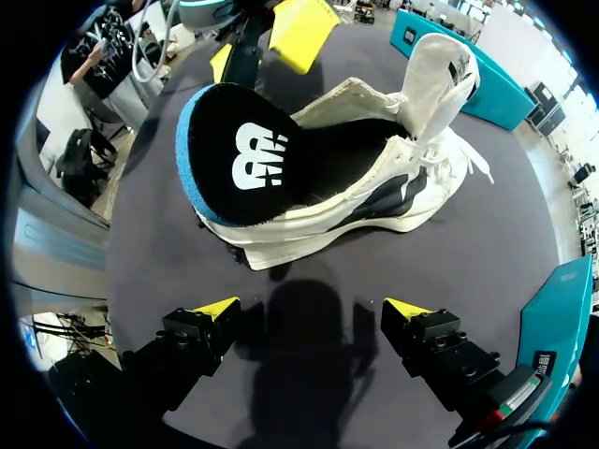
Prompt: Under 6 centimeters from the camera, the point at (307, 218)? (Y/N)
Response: N.

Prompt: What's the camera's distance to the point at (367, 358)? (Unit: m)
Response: Depth: 0.158 meters.

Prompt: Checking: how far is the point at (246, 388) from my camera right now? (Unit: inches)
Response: Estimated at 5.7 inches.

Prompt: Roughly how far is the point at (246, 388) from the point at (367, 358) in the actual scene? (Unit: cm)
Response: That's roughly 12.7 centimeters.

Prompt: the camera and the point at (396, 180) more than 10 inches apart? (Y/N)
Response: N.

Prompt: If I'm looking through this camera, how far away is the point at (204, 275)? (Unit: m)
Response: Its depth is about 0.176 meters.

